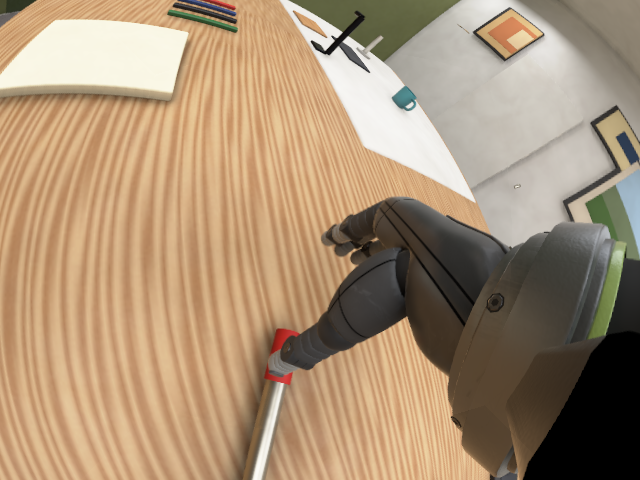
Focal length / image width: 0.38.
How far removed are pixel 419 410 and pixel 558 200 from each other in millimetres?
2264

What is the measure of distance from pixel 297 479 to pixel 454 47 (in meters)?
3.33

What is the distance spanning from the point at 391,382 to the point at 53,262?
33.0cm

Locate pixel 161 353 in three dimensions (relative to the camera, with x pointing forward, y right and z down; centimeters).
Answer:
(12.4, -10.3, 7.4)

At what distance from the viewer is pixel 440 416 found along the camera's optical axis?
26.5 cm

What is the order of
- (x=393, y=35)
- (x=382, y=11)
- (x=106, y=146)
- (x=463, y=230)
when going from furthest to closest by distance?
(x=393, y=35) > (x=382, y=11) > (x=106, y=146) > (x=463, y=230)

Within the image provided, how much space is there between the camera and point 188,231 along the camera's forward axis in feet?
0.56

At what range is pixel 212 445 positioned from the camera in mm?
113

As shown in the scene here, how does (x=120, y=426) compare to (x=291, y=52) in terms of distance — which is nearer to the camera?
(x=120, y=426)

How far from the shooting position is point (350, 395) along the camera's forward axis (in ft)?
0.65

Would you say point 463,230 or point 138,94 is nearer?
point 463,230

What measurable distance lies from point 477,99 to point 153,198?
2.70 m

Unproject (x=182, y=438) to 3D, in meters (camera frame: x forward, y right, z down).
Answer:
(0.104, -0.090, 0.130)

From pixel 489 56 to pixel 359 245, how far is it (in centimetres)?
296.0

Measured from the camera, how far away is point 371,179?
38.6 centimetres

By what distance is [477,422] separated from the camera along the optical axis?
28 mm

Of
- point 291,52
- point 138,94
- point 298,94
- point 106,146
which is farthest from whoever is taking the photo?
point 291,52

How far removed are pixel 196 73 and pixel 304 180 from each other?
209mm

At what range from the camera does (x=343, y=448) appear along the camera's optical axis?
0.546 feet

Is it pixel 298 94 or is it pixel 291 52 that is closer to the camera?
pixel 298 94

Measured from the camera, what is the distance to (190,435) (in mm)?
108

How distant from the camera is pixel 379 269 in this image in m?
0.08

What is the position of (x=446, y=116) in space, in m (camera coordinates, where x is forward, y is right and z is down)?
(2.065, 1.305, -1.274)
